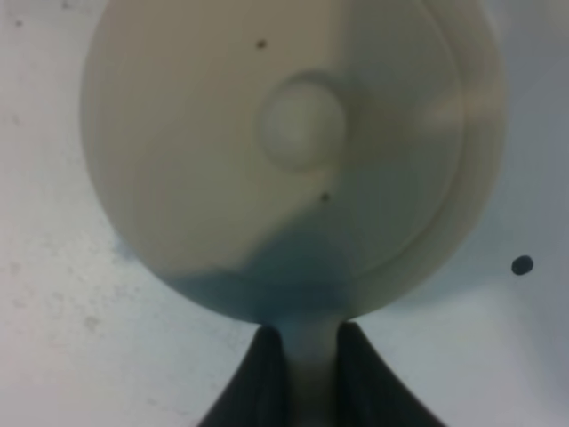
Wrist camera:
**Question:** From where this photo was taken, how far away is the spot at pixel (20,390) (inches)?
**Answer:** Roughly 7.0 in.

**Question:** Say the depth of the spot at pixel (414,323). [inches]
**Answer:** Roughly 7.1 in.

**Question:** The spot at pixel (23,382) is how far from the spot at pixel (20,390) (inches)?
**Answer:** Roughly 0.1 in.

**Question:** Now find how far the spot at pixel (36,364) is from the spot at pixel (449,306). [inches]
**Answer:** Roughly 5.3 in.

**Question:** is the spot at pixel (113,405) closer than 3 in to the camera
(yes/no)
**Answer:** No.

